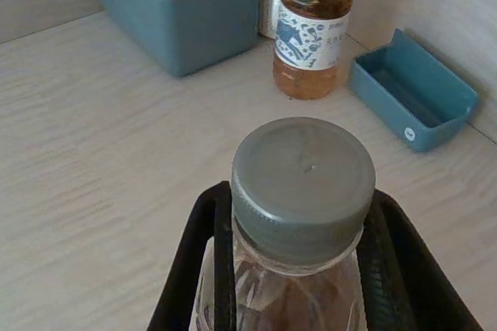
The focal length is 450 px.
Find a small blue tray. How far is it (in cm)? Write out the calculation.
Location: (421, 99)
Edges: (383, 120), (438, 61)
Apparent size = √((438 − 383)² + (120 − 61)²) = 81 px
Actual size ≈ 7.4 cm
Depth = focal length × actual size / apparent size = 450 × 7.4 / 81 = 41.1 cm
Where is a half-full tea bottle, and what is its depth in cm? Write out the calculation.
Location: (310, 75)
Edges: (278, 21), (344, 36)
Apparent size = √((344 − 278)² + (36 − 21)²) = 68 px
Actual size ≈ 6.0 cm
Depth = focal length × actual size / apparent size = 450 × 6.0 / 68 = 39.7 cm
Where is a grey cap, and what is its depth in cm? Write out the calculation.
Location: (304, 176)
Edges: (279, 261), (319, 120)
Apparent size = √((319 − 279)² + (261 − 120)²) = 147 px
Actual size ≈ 3.9 cm
Depth = focal length × actual size / apparent size = 450 × 3.9 / 147 = 11.9 cm
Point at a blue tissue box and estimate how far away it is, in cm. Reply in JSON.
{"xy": [183, 9], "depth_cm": 40.1}
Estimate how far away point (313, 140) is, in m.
0.12
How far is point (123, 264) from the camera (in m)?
0.34
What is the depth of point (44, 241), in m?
0.34
